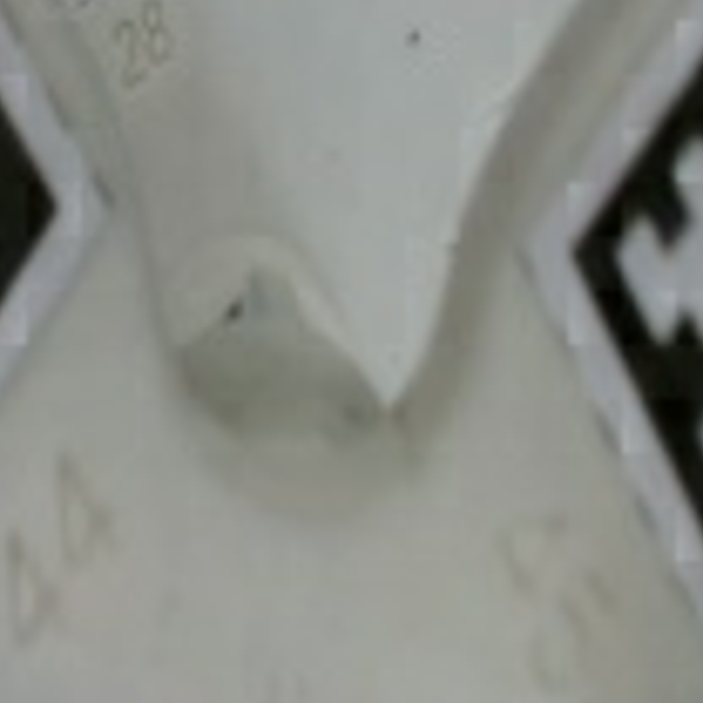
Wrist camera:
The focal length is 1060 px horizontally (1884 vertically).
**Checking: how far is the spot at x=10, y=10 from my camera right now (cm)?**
Its depth is about 7.0 centimeters.

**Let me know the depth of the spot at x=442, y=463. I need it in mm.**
77 millimeters or so.

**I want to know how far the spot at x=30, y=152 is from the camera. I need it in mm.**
About 71 millimeters.

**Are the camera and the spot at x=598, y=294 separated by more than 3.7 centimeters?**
Yes

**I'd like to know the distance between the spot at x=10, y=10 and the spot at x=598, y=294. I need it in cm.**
It comes to 4.2 centimeters.

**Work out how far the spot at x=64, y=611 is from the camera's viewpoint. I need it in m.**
The camera is 0.074 meters from the spot at x=64, y=611.

